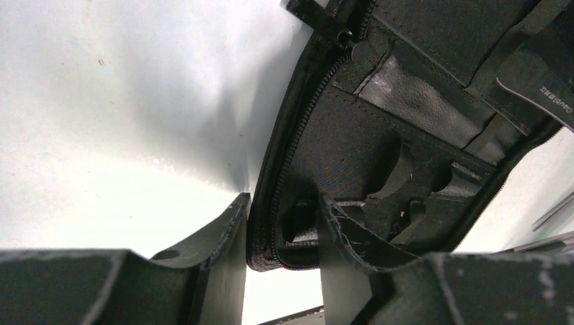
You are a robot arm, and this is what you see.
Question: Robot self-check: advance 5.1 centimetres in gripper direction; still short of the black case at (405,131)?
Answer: No.

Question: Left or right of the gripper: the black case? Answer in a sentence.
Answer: To bring the tool in line with the black case, nudge it right.

